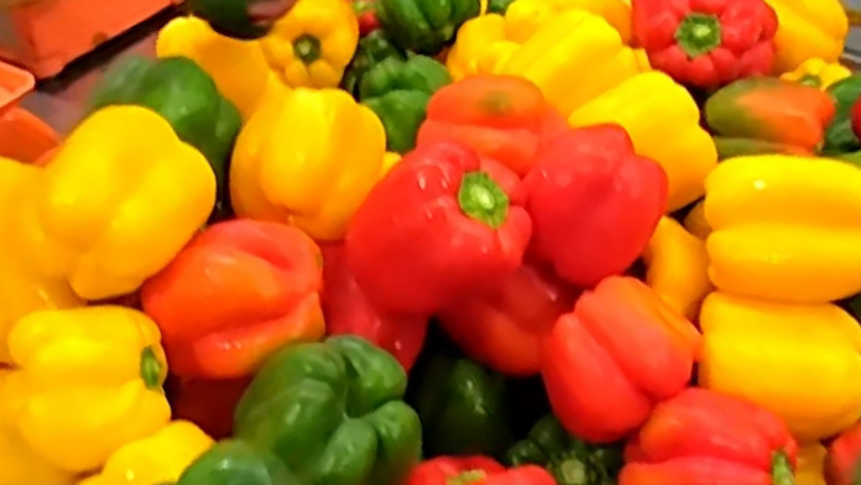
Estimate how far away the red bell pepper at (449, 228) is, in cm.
51.7
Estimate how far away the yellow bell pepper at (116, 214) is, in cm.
49.0
